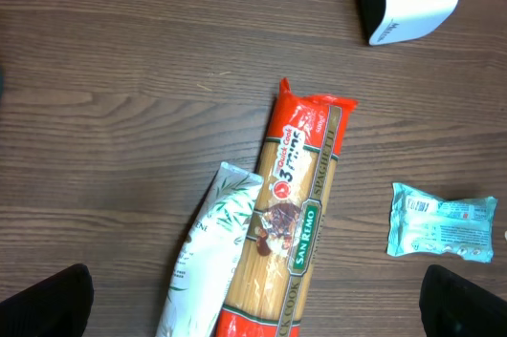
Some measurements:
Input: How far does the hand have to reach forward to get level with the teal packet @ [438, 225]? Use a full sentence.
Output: Depth-wise, along the approach, the teal packet @ [438, 225] lies in front of the fingers by 21.8 cm.
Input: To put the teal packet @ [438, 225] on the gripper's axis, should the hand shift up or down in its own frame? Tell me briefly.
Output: Move the gripper down.
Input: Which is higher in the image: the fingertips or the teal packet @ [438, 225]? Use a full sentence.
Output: The teal packet @ [438, 225] is higher in the image.
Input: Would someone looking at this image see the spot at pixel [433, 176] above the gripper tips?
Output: Yes.
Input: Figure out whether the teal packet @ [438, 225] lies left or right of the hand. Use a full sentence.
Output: With the gripper as reference, the teal packet @ [438, 225] sits to the right.
